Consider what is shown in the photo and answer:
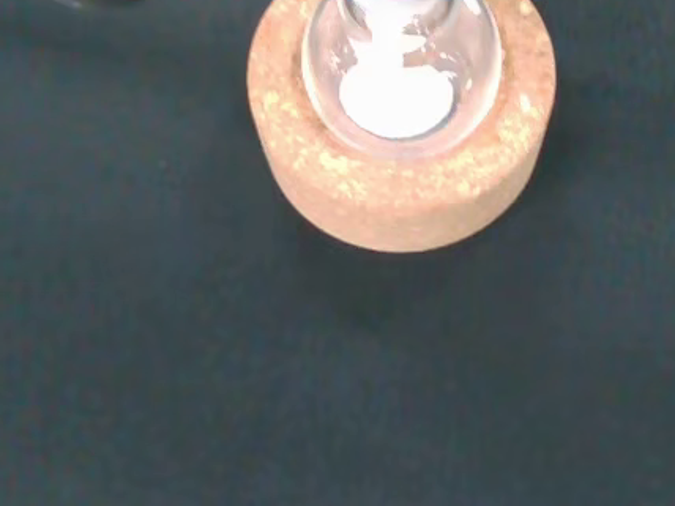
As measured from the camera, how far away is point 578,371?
0.247 m

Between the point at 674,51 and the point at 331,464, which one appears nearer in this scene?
the point at 331,464

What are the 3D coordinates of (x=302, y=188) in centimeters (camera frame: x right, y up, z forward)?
(-0.9, 1.7, 25.0)

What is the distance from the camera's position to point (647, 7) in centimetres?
28.2

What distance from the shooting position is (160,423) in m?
0.249

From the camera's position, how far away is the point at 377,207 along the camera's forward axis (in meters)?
0.242

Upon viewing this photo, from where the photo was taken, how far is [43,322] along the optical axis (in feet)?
0.855

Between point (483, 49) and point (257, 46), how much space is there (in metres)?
0.059

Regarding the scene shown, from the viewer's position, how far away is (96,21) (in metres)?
0.291

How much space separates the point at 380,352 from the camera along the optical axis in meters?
0.252

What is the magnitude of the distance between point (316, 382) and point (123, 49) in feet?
0.376

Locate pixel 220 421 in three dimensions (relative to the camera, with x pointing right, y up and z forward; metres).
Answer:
(-0.030, -0.043, 0.249)

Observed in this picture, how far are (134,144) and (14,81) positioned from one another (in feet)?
0.134

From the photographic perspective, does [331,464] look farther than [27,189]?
No

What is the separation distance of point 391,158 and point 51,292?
0.322 feet

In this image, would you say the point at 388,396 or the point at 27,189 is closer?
the point at 388,396

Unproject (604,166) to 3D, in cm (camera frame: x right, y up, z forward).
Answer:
(7.4, 2.4, 26.6)

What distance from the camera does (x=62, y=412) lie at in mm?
252

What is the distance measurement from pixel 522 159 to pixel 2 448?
151 mm

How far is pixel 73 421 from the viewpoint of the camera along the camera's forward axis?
0.251m
